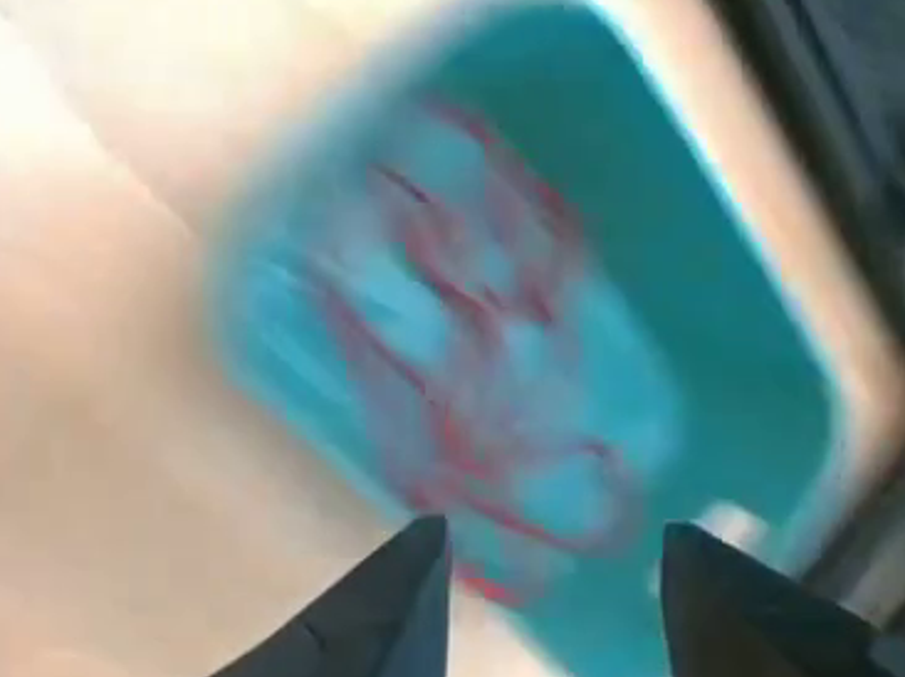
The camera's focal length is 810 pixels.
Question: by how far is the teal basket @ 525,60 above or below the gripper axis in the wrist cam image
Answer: Up by 67 mm

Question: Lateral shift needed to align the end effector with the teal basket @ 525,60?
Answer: Left by 3 mm

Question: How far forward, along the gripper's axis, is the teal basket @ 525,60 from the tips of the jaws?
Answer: 101 mm

